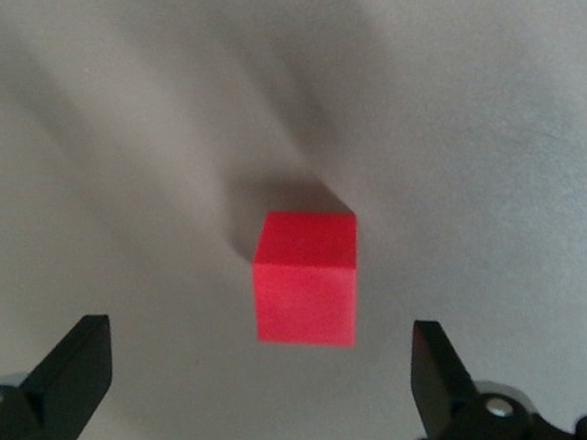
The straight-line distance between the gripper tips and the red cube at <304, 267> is 0.033m.
